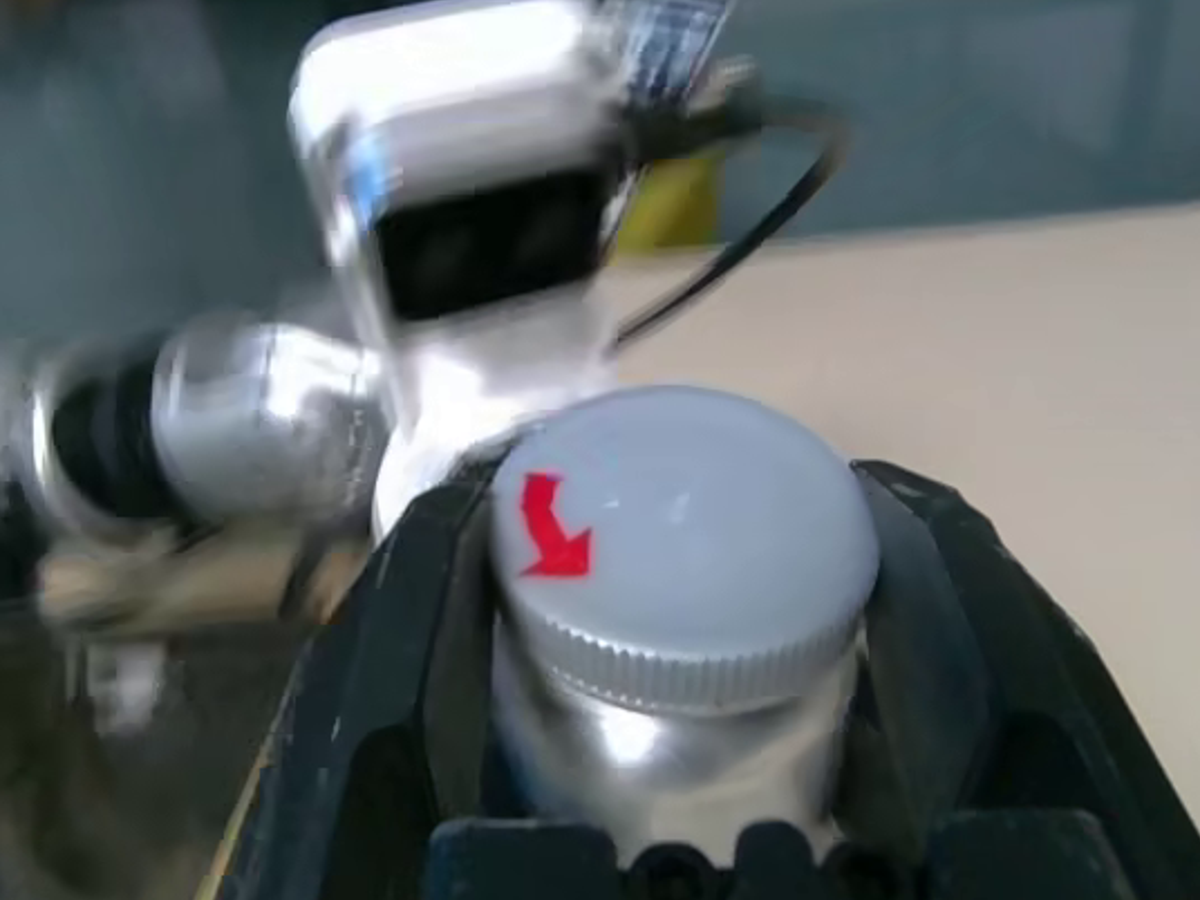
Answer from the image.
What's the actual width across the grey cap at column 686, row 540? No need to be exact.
approx. 5 cm

